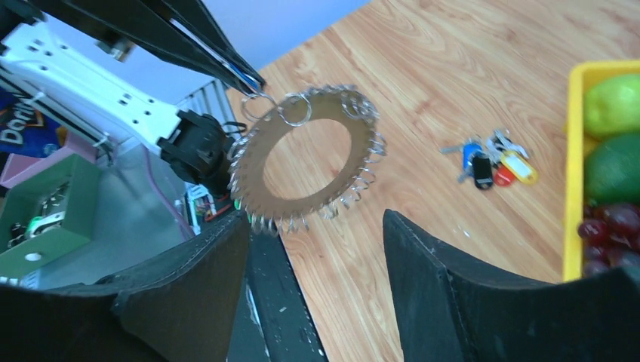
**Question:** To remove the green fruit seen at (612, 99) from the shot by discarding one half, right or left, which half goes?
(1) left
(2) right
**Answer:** 2

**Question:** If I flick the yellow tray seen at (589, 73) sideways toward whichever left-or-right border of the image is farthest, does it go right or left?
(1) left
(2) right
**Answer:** 1

